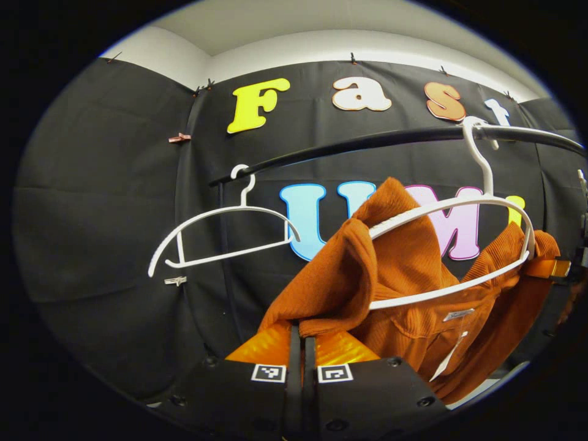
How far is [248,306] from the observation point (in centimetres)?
74.0

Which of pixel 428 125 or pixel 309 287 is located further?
pixel 428 125

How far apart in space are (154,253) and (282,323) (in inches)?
30.91

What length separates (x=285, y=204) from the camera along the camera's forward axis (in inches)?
27.39

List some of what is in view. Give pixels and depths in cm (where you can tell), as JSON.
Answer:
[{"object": "white plastic hanger", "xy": [462, 245]}, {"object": "black rail", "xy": [376, 139], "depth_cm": 19.0}]

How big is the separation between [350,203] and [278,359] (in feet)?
1.998

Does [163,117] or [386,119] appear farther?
[163,117]

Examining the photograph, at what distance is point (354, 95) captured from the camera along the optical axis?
0.621m

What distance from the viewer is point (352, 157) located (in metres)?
0.638

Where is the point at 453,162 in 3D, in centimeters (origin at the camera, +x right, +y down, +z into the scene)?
(59.1, -25.3, 51.8)

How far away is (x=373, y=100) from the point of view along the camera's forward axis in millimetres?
601

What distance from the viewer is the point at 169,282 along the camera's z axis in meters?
0.693

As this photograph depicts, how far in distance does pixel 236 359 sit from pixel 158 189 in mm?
869

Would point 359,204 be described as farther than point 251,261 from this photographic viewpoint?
No

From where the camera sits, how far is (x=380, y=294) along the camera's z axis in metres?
0.145

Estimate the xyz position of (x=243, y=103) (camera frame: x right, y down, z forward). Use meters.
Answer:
(-0.243, -0.622, 0.741)

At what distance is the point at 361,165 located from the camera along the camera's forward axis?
0.629 metres

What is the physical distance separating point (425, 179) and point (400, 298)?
0.611 meters
